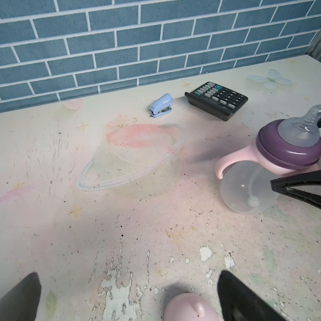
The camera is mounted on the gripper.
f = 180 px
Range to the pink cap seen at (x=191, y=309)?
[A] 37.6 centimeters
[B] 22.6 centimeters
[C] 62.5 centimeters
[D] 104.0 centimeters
[B]
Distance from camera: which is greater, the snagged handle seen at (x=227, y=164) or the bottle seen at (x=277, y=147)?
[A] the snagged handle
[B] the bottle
[A]
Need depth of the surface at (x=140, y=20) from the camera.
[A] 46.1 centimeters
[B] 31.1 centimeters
[A]
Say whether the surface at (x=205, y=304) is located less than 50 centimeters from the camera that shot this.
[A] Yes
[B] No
[A]
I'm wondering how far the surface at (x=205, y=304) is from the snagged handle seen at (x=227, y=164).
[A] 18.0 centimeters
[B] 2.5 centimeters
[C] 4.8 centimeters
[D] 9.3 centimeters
[A]
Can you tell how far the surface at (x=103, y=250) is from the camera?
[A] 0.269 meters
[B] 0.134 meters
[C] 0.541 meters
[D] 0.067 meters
[A]
